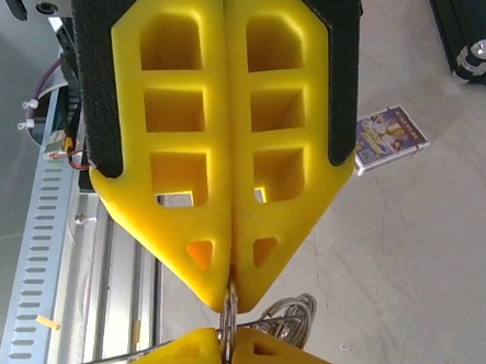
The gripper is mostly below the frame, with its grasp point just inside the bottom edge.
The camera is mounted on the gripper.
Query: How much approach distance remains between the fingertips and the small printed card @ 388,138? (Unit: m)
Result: 0.382 m
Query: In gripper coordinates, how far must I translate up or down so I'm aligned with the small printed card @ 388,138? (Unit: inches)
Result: down: 3.2 in
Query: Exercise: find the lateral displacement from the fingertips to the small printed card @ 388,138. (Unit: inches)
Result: right: 7.2 in
